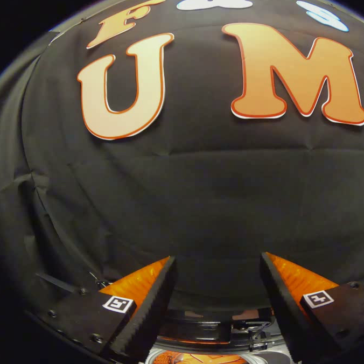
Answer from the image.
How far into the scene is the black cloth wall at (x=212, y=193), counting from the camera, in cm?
47.7 cm.
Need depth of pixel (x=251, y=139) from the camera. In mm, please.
387 mm.
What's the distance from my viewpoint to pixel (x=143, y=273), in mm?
114 mm.
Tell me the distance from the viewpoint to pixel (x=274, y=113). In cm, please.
34.2 cm.
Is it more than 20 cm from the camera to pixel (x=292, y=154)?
Yes.
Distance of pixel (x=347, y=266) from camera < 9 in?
No.
